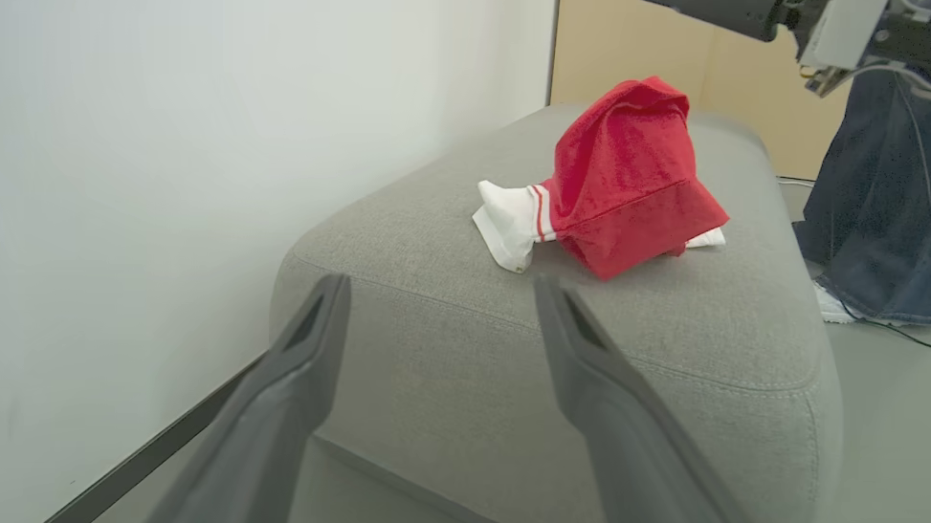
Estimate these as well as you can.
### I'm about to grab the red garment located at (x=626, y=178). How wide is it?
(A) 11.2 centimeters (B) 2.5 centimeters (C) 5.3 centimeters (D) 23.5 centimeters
A

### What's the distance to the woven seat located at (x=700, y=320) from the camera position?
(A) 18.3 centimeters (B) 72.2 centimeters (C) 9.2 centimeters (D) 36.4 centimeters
D

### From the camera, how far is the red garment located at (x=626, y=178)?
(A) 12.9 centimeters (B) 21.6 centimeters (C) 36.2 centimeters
C

